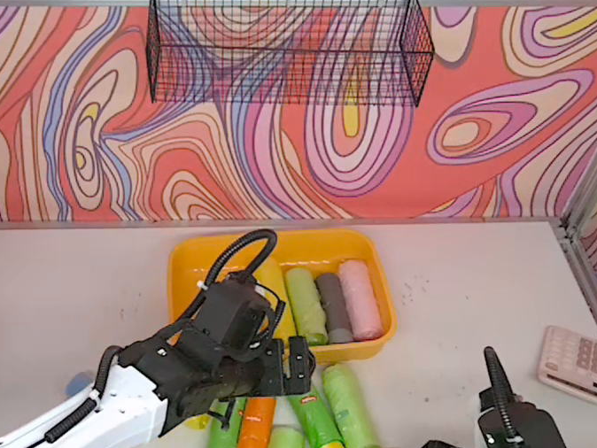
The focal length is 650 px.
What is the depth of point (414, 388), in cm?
100.9
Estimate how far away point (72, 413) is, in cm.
50.9
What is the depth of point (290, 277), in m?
1.095
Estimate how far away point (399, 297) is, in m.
1.120
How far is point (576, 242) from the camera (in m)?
1.260
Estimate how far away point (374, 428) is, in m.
0.948
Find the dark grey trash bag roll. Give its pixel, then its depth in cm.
(331, 297), 106.8 cm
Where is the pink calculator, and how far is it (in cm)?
(596, 370), 99.9 cm
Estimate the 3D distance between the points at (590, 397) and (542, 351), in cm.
10.5
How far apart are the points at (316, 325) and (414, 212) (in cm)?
38.4
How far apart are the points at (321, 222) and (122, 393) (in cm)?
78.5
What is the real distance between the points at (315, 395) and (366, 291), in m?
0.215
